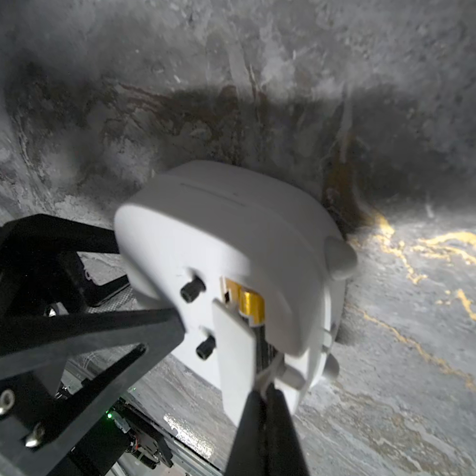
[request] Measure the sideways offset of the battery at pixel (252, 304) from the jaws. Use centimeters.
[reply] Roughly 0.6 cm to the left for the battery at pixel (252, 304).
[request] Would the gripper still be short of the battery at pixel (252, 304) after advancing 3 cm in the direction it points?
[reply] No
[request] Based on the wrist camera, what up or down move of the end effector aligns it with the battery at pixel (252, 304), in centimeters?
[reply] Should be 2.4 cm up.
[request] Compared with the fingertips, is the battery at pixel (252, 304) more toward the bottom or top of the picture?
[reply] The battery at pixel (252, 304) is closer to the top edge than the fingertips.
